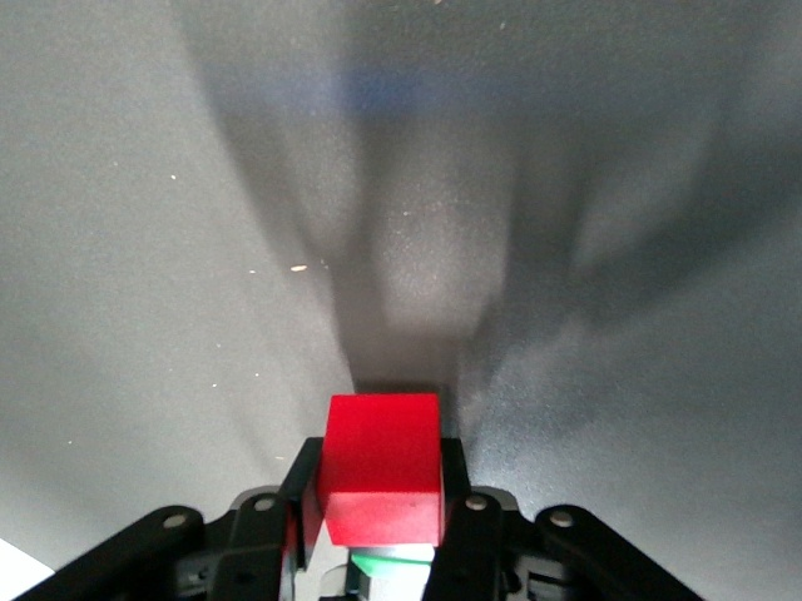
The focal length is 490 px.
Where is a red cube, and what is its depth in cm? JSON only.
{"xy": [381, 462], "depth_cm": 13.3}
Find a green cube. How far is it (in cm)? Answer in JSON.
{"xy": [395, 567], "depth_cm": 16.4}
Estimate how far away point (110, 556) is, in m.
0.099
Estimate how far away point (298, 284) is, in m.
0.145
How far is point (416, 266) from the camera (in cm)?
13.5
